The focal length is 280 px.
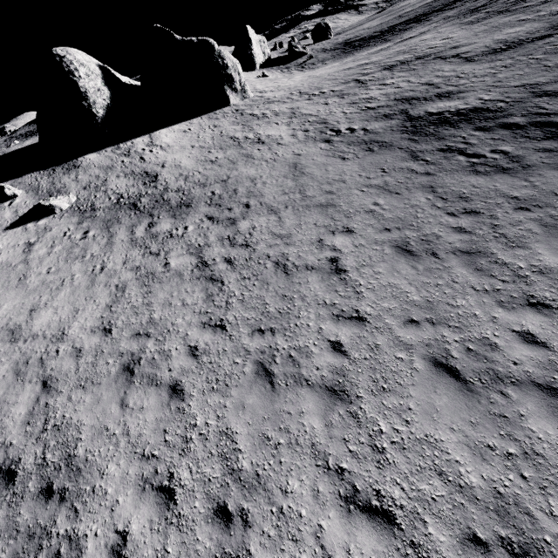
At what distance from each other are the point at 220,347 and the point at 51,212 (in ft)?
53.1

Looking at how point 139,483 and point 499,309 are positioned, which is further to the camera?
point 499,309

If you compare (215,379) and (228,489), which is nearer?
(228,489)

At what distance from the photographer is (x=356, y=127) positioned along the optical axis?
17797 mm

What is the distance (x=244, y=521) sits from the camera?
198 inches

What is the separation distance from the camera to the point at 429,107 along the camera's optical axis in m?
16.9

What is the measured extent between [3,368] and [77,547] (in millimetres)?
6692

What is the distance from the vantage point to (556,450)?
468 cm

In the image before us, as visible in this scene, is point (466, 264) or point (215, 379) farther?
point (466, 264)

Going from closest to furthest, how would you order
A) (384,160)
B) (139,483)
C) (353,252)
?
(139,483)
(353,252)
(384,160)

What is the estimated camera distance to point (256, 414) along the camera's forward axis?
21.0 feet

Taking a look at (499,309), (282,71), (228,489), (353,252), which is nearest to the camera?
(228,489)

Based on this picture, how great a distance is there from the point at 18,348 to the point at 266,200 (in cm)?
1131

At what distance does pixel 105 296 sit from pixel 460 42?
115ft

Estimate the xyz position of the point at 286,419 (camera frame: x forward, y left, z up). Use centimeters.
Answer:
(616, -16, -311)

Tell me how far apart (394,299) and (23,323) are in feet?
43.0

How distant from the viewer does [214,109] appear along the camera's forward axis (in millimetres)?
29047

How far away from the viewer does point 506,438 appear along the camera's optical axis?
4.97 metres

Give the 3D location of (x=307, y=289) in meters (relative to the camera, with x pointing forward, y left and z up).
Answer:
(8.90, -0.90, -0.32)

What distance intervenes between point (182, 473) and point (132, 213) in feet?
46.7

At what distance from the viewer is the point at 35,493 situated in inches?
241

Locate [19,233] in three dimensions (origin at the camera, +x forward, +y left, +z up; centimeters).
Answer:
(1566, 1456, 257)

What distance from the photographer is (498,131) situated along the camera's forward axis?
41.9 feet
